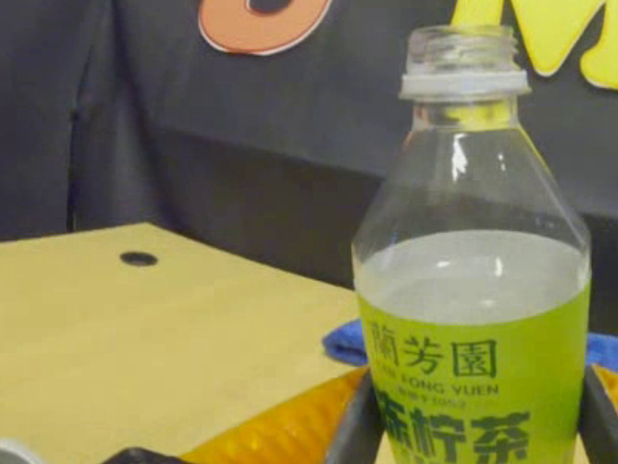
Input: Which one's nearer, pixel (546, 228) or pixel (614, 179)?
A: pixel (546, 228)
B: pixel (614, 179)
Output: A
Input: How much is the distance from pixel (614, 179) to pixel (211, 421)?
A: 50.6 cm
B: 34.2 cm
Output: A
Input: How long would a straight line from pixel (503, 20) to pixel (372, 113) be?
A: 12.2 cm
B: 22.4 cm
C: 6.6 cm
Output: B
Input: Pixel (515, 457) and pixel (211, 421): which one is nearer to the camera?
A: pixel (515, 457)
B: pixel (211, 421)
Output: A
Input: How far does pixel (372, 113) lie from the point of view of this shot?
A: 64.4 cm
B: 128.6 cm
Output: A
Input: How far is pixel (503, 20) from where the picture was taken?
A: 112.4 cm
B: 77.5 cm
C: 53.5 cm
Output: C
